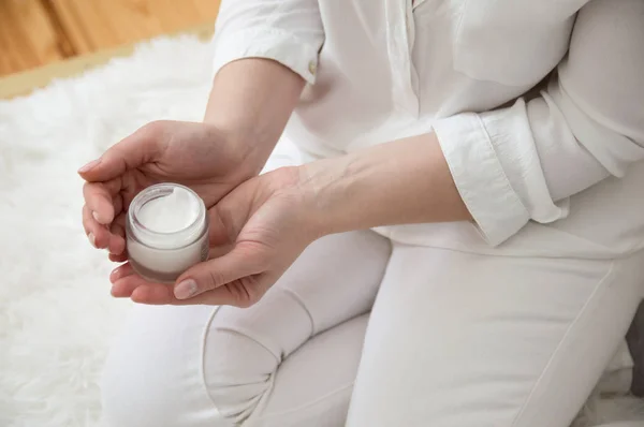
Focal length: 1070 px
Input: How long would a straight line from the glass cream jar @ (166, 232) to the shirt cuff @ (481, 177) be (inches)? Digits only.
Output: 9.9
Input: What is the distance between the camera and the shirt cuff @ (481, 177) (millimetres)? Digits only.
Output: 846
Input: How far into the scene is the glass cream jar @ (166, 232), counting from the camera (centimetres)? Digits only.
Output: 80.4
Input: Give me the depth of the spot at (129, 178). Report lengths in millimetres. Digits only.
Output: 881
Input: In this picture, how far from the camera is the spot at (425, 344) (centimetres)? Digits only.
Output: 87.5
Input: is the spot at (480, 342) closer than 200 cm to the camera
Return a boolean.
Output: true
